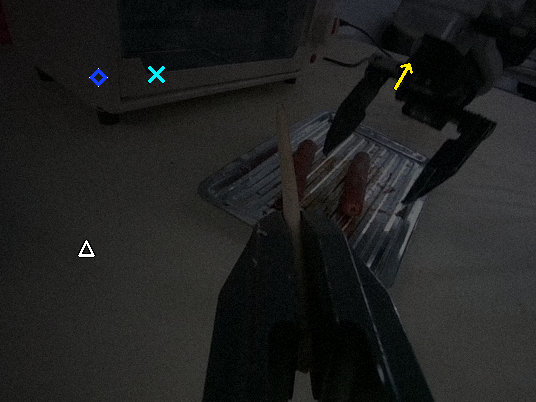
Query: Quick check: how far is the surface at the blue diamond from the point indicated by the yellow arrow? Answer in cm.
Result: approx. 25.0cm
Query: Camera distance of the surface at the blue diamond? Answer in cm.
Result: approx. 27.8cm
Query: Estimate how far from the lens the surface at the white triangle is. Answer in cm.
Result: approx. 18.1cm
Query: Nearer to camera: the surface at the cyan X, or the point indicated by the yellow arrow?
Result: the point indicated by the yellow arrow
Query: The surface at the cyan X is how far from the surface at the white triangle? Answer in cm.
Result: approx. 18.6cm
